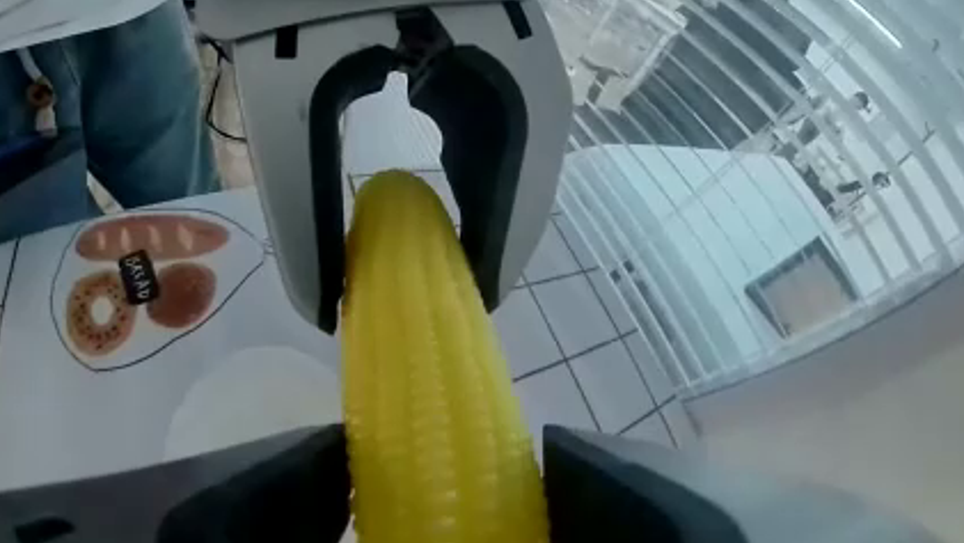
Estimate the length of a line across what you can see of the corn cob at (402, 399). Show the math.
Actual size ~ 4.6 cm
Endpoints: (345, 405), (509, 388)
Size in the image = sqrt((509 - 345)**2 + (405 - 388)**2) = 165 px
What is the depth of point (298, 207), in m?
0.101
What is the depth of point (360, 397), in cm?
9.1
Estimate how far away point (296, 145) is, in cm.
9.5
